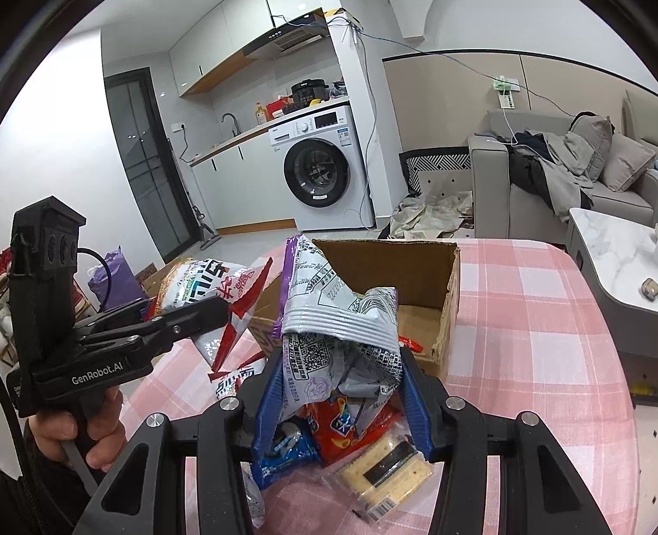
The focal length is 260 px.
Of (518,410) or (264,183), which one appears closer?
(518,410)

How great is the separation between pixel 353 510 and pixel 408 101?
226.7cm

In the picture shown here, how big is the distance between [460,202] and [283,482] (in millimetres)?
2047

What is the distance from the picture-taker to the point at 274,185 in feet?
6.90

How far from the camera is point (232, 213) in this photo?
255.9 centimetres

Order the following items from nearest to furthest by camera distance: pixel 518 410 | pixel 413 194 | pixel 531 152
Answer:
pixel 518 410
pixel 531 152
pixel 413 194

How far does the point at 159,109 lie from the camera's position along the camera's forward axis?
195.5 cm

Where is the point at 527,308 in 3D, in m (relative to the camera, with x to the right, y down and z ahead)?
(0.271, 0.050, 0.280)

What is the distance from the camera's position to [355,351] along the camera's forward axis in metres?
0.11

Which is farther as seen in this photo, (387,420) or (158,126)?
(158,126)

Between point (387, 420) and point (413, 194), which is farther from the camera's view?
point (413, 194)

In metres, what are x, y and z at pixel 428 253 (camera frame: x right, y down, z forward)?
(0.116, -0.018, 0.294)

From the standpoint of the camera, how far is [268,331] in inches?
10.26

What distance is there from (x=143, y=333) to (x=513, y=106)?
217.4 cm

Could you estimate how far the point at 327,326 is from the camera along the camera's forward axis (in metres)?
0.10

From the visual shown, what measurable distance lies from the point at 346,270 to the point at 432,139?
1.93 m

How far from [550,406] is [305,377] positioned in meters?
0.25

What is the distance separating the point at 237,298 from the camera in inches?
7.12

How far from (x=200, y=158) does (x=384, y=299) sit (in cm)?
285.4

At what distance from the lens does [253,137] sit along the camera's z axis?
1932 mm

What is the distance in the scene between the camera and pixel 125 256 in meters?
1.36

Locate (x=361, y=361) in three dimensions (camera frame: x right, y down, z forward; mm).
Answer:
(14, 40, 107)

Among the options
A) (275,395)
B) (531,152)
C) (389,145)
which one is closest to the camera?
(275,395)
